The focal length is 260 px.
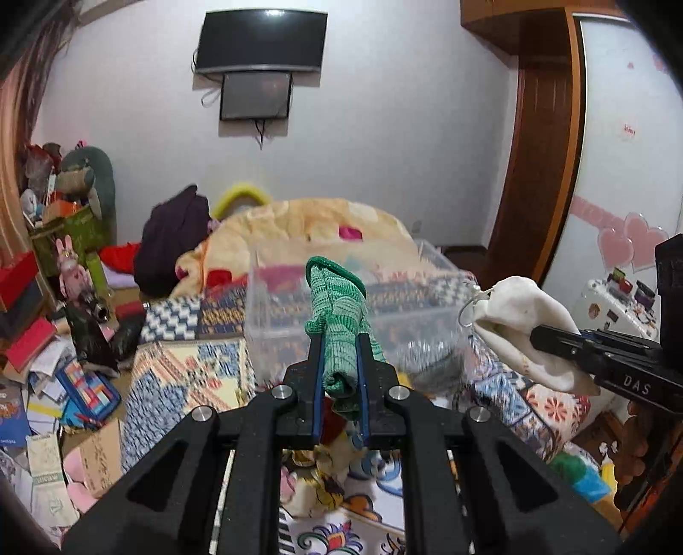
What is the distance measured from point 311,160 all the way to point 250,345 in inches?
59.56

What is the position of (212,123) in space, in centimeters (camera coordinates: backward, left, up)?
(-119.1, 74.6, 87.6)

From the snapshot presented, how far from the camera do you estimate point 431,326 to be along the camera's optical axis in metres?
0.252

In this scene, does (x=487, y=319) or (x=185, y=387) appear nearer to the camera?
(x=487, y=319)

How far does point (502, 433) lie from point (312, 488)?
16.0 cm

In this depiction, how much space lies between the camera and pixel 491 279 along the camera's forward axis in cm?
191.4

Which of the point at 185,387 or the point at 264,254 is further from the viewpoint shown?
the point at 264,254

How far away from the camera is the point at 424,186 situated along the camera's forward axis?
71.89 inches

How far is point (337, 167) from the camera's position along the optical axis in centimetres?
157.3

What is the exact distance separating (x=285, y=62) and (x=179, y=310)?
1.446 meters

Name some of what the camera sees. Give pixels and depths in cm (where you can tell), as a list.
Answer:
- peach blanket (307, 226): 84.5 cm
- green knitted glove (340, 314): 12.5 cm
- clear plastic box (425, 326)

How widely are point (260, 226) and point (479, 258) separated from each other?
2089 mm

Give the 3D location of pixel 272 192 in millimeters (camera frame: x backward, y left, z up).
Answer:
(-1532, 429, 512)

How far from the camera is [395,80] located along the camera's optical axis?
4.423 feet

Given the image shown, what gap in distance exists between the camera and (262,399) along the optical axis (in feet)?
0.231

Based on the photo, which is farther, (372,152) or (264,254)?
(372,152)

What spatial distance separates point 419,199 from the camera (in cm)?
187.3

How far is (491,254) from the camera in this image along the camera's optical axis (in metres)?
2.241
